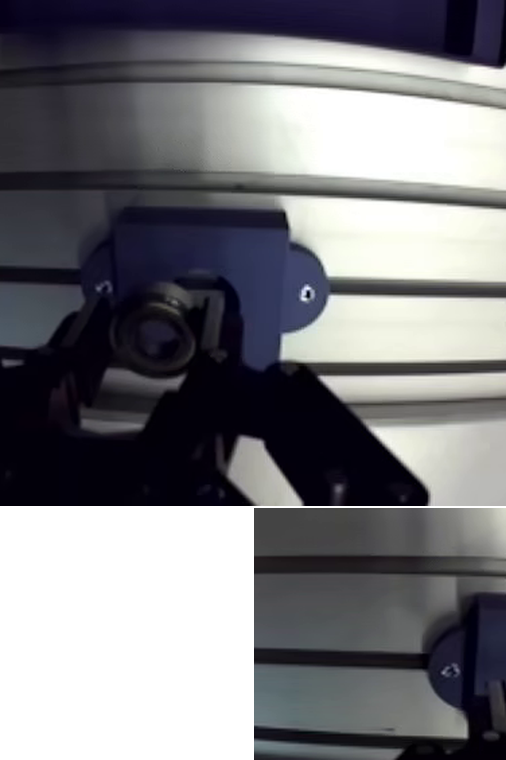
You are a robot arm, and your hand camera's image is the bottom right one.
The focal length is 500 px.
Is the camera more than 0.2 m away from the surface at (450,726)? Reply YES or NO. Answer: YES.
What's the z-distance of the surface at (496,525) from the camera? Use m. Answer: Approximately 0.217 m.
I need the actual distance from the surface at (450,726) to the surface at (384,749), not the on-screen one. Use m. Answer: Just about 0.041 m.
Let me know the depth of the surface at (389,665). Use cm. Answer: It's roughly 25.4 cm from the lens.
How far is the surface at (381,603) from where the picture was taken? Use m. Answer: About 0.240 m.
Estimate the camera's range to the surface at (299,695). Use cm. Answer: Roughly 26.7 cm.
